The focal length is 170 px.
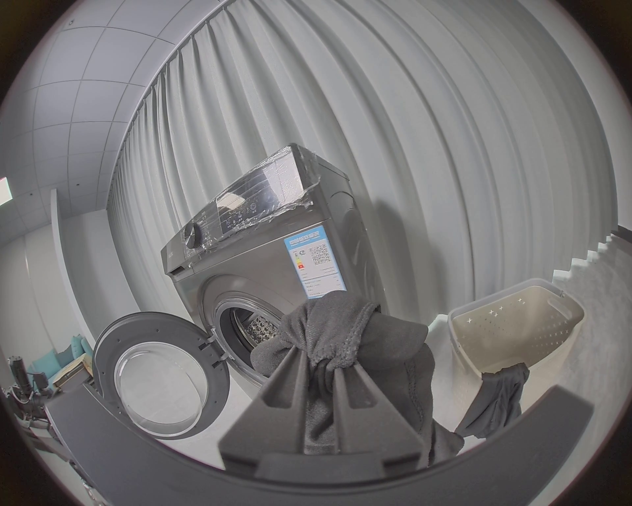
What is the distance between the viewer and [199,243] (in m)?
0.34

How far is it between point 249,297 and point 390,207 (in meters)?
0.65

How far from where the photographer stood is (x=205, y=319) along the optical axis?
483 mm

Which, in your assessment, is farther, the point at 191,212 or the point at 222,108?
the point at 191,212

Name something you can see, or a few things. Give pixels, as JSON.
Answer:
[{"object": "cream laundry basket", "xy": [517, 325]}]

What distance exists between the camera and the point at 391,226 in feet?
2.37

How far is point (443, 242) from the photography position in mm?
681

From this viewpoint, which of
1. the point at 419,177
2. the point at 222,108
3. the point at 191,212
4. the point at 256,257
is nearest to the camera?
the point at 256,257

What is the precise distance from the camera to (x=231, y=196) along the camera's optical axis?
283mm

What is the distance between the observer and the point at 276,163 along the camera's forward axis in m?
0.24

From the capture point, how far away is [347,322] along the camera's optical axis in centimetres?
8.2

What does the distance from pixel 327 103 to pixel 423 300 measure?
1073mm

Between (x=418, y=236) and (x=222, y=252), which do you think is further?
(x=418, y=236)

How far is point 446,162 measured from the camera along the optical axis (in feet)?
1.77

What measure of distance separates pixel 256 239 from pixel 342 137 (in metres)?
0.70

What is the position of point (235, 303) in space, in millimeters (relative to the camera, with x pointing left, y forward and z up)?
(194, 375, -123)

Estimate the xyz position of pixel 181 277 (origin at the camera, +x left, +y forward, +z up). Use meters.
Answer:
(0.422, 0.443, -0.078)

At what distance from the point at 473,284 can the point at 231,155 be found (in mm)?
1491
